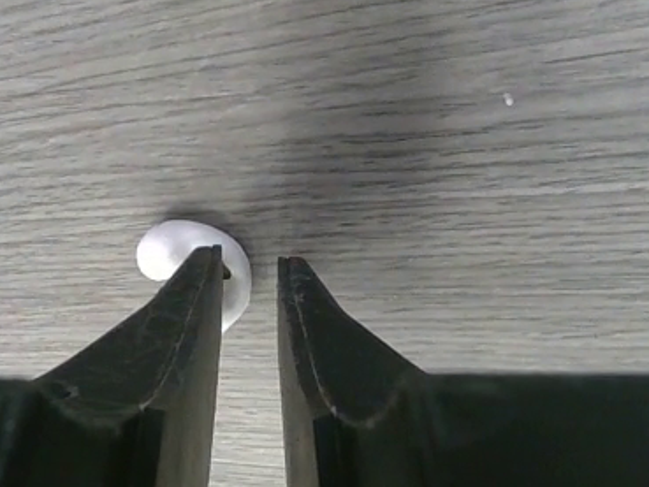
Point x=581, y=71 has a depth from the camera of 121 mm.
Relative to the camera, point x=619, y=225 sits at a depth of 134 mm.
Between point x=20, y=287 and point x=183, y=164, the distance is 65 mm.
Point x=183, y=164 sits 148 mm from the camera.
Looking through the camera, point x=403, y=345 is about 159 mm away.
From where the picture was taken, point x=605, y=90 is about 122 mm away.
The z-distance from the camera to point x=20, y=287 is 178 mm.
Point x=605, y=90 and point x=581, y=71 are 5 mm apart.
